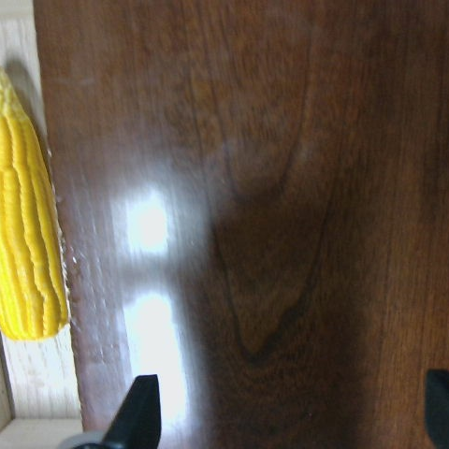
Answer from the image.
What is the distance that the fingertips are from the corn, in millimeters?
210mm

